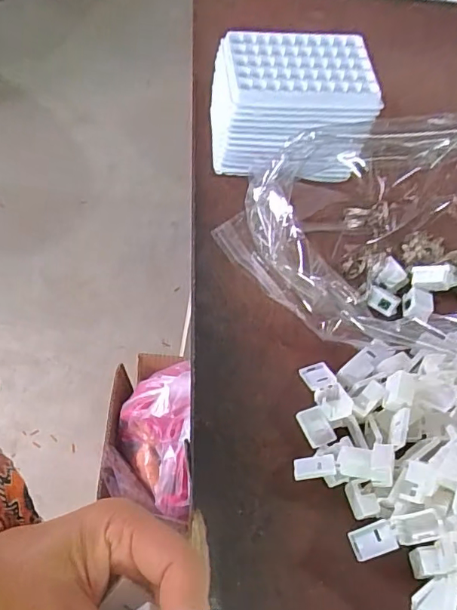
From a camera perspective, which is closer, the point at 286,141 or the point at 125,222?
the point at 286,141

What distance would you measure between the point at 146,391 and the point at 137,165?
110.9 cm

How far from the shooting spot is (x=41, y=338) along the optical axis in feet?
3.950

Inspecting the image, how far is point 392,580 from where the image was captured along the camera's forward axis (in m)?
0.297

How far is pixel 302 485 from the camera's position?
33.1 centimetres

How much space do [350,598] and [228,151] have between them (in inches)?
15.22

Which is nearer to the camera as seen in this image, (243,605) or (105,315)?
(243,605)

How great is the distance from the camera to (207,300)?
0.418m

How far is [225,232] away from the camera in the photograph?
410 mm

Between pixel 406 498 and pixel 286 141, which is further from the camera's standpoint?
pixel 286 141

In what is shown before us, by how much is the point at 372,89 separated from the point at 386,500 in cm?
34.5

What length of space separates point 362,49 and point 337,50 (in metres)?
0.020

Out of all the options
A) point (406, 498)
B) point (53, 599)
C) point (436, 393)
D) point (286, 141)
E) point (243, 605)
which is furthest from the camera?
point (286, 141)

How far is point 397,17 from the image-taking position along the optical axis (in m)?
0.717

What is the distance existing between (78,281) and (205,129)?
2.983 feet

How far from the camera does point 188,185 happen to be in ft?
5.262

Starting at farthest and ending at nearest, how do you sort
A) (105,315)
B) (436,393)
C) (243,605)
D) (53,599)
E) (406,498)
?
(105,315), (436,393), (406,498), (243,605), (53,599)

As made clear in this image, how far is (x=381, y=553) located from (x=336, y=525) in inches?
1.27

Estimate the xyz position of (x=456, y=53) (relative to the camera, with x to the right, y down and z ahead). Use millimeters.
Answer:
(246, -261, 693)

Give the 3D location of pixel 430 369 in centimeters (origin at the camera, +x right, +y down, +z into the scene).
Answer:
(13.9, 5.1, 36.9)

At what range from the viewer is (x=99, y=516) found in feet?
0.628

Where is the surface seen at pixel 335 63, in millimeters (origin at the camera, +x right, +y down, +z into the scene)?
(85, -193, 514)

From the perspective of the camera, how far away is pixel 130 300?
4.344ft
